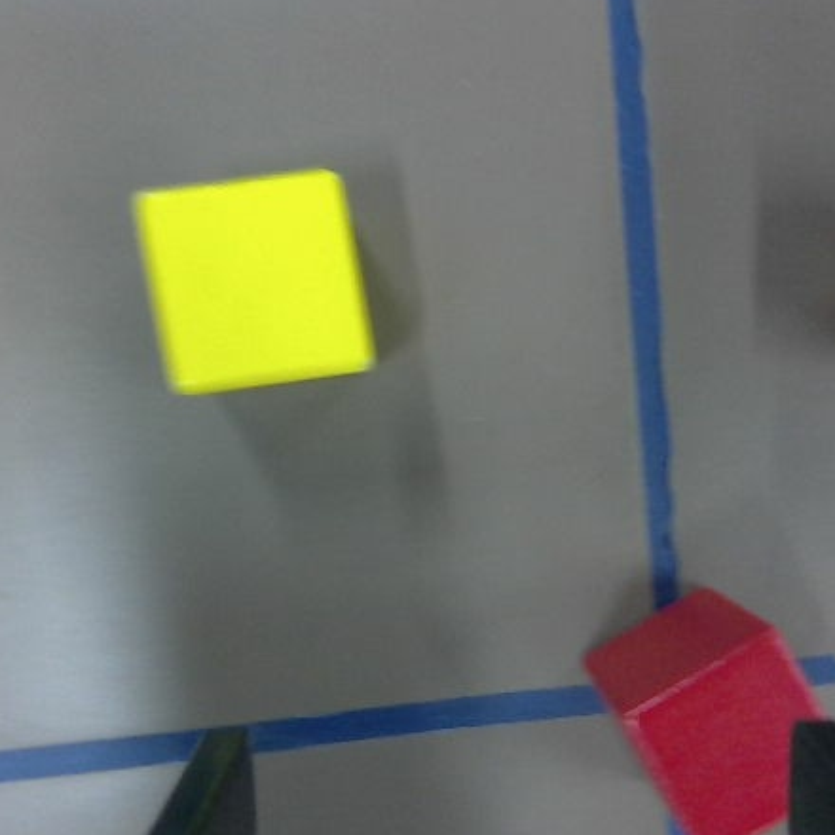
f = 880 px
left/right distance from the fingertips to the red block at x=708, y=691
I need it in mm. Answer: Right: 56mm.
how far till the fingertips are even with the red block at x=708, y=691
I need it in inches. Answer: 2.8in.
